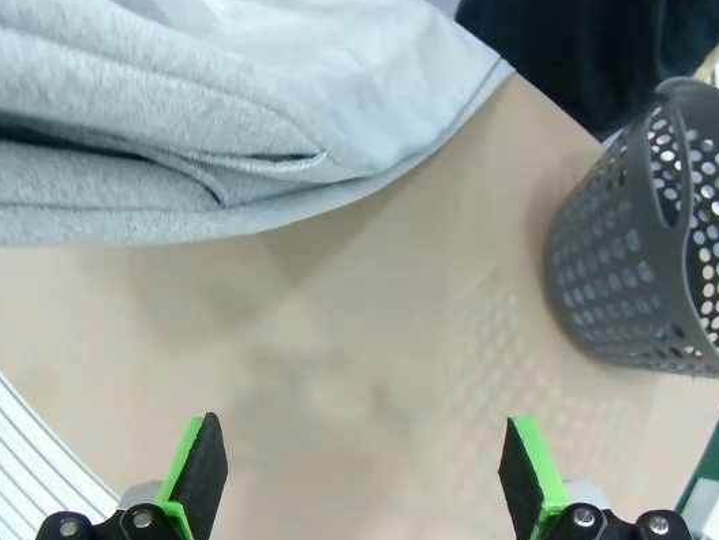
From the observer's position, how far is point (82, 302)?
0.385 metres

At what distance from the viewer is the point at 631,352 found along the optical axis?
34.8cm

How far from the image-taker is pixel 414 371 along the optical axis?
413mm

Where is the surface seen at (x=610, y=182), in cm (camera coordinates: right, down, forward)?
(17.2, -6.2, 30.6)

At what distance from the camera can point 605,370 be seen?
43.9cm

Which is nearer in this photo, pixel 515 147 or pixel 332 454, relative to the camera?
pixel 332 454

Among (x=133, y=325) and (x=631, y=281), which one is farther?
(x=133, y=325)

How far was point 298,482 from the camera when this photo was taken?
378 mm

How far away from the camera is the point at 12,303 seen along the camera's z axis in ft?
1.230

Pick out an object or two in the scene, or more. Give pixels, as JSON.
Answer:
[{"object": "black mesh basket", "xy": [673, 242]}]

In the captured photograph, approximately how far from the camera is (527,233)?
45.7 cm

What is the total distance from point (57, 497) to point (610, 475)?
24.14 inches

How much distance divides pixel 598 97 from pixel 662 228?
0.338m

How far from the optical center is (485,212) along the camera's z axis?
45.5 cm

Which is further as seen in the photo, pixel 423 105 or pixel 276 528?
pixel 423 105

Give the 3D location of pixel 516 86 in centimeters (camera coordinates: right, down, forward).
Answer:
(17.0, -20.2, 49.7)

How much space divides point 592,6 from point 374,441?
0.470 metres

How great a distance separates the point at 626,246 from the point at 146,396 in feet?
1.252
